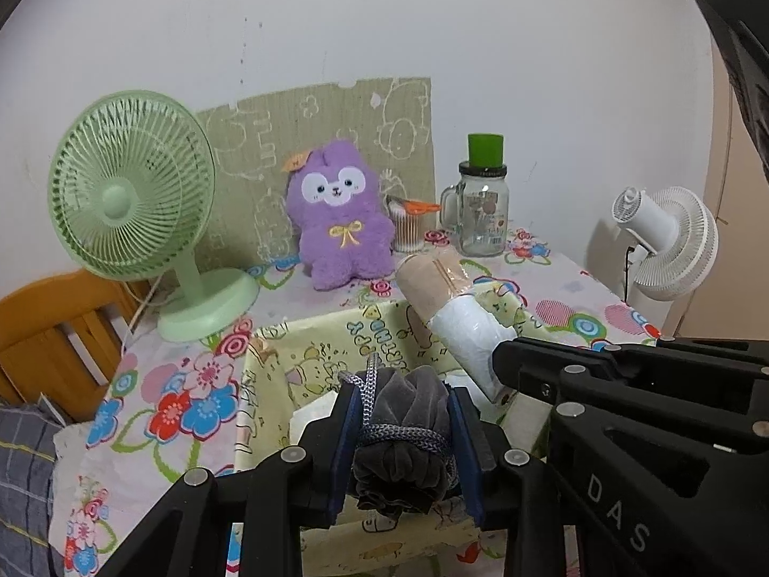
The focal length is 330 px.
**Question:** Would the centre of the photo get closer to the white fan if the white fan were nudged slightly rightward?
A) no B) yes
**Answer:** A)

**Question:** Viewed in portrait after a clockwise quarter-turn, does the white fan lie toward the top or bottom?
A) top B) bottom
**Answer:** B)

